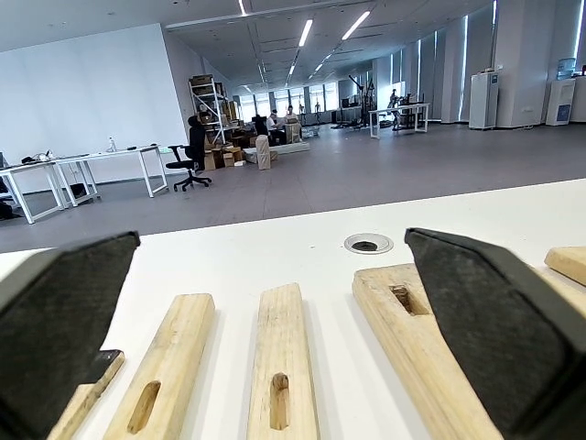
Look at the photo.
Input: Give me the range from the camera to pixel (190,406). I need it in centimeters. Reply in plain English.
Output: Along the camera's viewing axis, pixel (190,406) is 17.9 cm out.
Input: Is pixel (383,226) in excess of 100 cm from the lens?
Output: no
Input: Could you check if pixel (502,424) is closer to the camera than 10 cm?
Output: yes
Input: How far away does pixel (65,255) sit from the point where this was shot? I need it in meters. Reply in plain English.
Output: From the viewpoint of this photo, pixel (65,255) is 0.062 m away.
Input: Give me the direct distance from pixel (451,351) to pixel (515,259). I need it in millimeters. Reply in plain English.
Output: The segment joining pixel (451,351) and pixel (515,259) has a length of 29 mm.
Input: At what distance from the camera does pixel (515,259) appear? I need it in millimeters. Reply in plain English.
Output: Measured from the camera, pixel (515,259) is 60 mm away.
